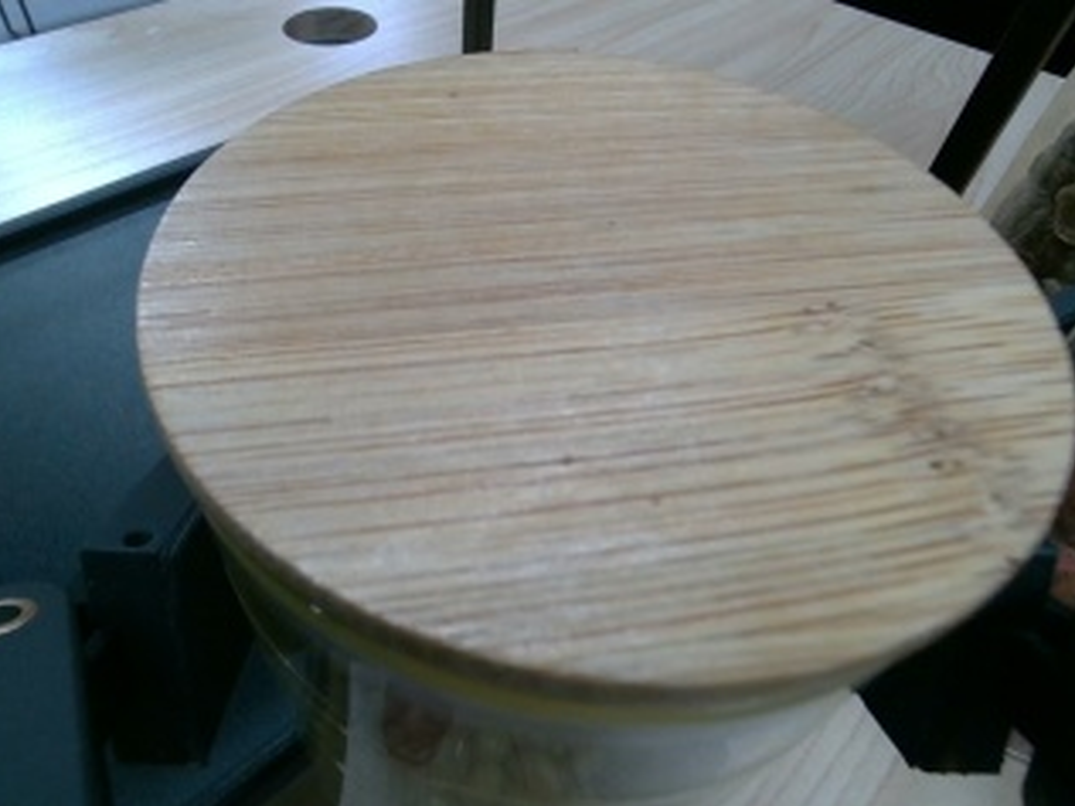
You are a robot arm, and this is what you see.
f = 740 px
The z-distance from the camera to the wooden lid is 6 cm.
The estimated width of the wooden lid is 8 cm.
